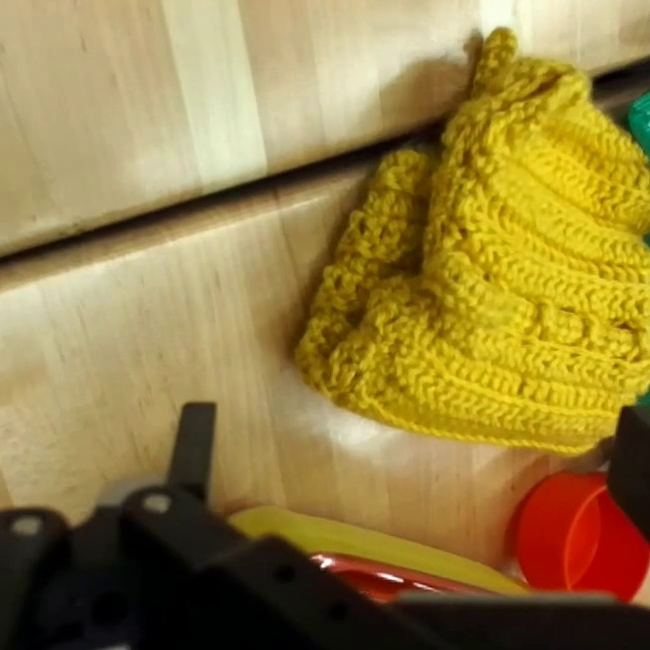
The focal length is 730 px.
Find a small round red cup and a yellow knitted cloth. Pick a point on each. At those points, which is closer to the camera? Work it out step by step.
Small round red cup: pixel (586, 566), depth ≈ 41.2 cm
Yellow knitted cloth: pixel (484, 340), depth ≈ 27.7 cm
Depths: 27.7 < 41.2
Closer to the camera: yellow knitted cloth
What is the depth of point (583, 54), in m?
0.33
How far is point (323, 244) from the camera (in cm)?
29.6
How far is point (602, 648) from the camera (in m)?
0.09
